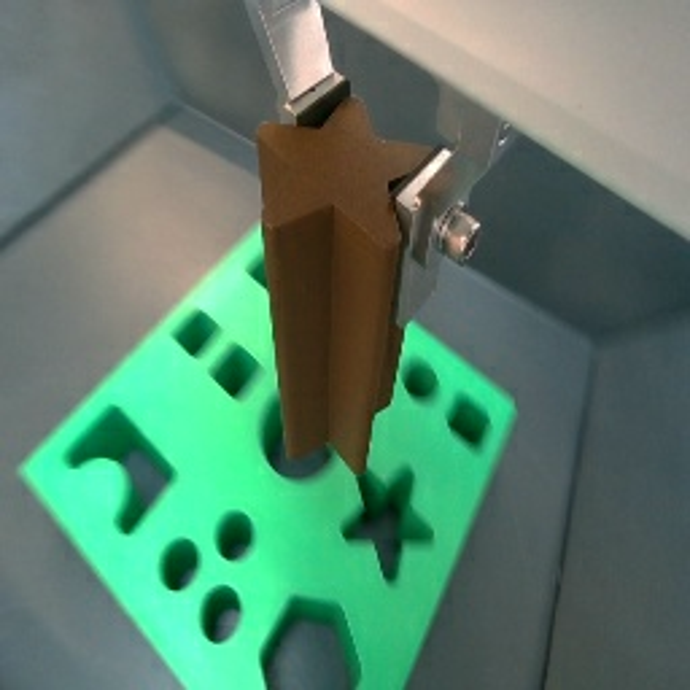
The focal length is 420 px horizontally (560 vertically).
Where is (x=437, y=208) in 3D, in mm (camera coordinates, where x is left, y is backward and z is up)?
(-26, -109, 26)

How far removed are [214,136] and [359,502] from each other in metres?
0.383

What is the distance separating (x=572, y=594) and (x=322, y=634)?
170mm

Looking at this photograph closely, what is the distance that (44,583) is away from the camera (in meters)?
0.263

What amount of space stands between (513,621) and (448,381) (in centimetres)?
12.8

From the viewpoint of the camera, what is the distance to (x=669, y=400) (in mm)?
308

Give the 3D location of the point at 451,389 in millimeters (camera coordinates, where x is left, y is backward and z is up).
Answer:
(-82, -301, -24)

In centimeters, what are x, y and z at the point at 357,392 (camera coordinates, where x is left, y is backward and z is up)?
(-0.7, -14.0, -1.2)

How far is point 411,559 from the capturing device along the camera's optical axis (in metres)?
0.245

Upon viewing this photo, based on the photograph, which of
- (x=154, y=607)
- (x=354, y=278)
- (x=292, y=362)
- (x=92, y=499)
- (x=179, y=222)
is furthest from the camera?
(x=179, y=222)

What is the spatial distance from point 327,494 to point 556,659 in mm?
167

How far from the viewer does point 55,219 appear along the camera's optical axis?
0.404 m

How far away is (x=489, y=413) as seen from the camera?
29.6 centimetres

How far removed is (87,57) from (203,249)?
0.684 ft

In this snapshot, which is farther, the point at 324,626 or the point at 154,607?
the point at 324,626

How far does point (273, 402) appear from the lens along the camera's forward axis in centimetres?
28.7

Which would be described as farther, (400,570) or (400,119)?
(400,119)

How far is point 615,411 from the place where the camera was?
0.339 m

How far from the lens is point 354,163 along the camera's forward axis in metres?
0.120

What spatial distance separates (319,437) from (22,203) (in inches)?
15.63

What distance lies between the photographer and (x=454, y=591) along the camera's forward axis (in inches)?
11.27

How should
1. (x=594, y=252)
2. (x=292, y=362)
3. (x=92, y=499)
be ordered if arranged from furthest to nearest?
1. (x=594, y=252)
2. (x=92, y=499)
3. (x=292, y=362)

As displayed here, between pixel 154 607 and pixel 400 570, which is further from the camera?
pixel 400 570
